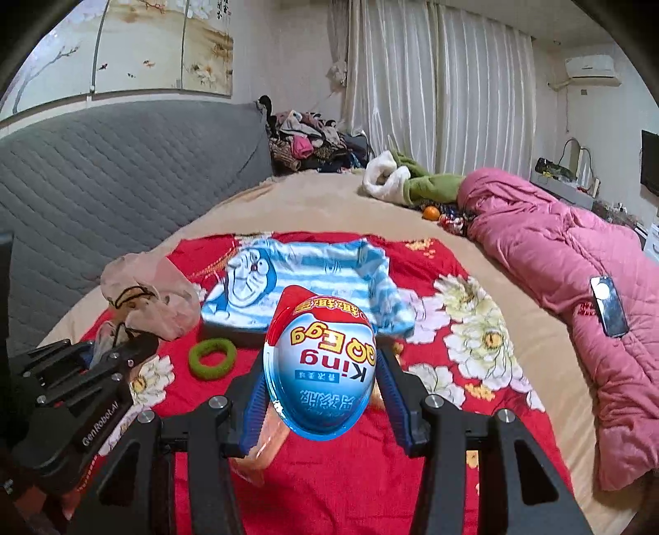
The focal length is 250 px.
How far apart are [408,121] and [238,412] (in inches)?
108.14

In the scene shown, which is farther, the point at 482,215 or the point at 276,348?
the point at 482,215

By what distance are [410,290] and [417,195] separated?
2.062 ft

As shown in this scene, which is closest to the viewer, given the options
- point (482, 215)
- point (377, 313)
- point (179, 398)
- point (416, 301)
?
point (179, 398)

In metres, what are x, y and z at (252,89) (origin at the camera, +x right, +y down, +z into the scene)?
(-0.644, -1.705, 1.615)

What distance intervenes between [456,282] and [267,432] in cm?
46.5

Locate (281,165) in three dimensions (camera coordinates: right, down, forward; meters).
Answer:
(-0.353, -0.935, 1.748)

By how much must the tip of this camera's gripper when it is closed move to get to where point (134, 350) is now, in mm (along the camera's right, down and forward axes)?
(-131, 5, 1)

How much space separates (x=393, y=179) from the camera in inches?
41.05

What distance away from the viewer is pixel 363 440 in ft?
0.83

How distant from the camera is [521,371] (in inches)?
11.45

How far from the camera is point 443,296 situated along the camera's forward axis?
19.07 inches

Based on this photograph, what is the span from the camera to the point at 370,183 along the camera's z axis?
3.686 feet

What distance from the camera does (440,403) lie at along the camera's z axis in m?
0.07

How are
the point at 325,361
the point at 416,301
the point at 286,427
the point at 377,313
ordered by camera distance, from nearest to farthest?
1. the point at 325,361
2. the point at 286,427
3. the point at 377,313
4. the point at 416,301

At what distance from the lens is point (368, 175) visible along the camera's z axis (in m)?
1.12

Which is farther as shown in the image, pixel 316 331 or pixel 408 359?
pixel 408 359

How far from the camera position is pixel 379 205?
1.02 metres

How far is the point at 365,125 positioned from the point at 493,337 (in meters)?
2.56

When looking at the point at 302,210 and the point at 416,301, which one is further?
the point at 302,210

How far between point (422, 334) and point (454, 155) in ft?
8.55

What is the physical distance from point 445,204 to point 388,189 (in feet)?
0.90

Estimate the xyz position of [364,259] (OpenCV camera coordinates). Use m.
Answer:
(0.077, -0.058, 0.519)

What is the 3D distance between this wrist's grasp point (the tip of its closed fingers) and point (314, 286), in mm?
379

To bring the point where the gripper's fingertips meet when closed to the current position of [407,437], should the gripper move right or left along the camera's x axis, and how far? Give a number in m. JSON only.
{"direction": "right", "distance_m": 0.022}

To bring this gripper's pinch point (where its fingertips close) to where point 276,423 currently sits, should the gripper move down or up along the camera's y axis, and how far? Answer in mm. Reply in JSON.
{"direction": "down", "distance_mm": 111}

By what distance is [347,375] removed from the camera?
8.8 cm
